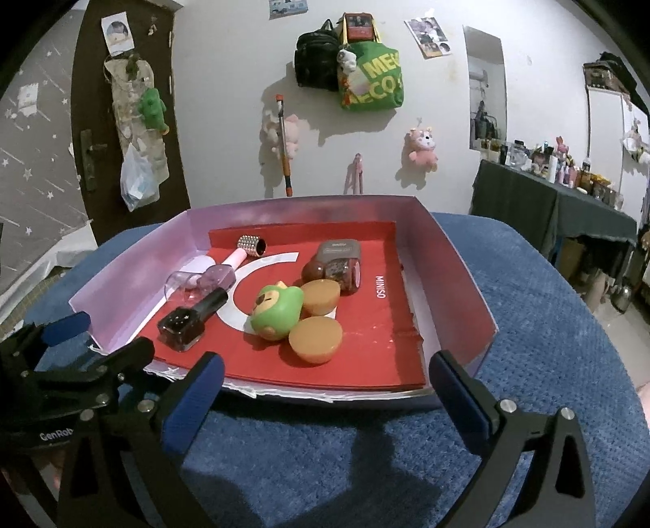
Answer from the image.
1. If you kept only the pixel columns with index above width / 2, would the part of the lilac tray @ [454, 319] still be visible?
yes
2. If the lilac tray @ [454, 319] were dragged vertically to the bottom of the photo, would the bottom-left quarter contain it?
no
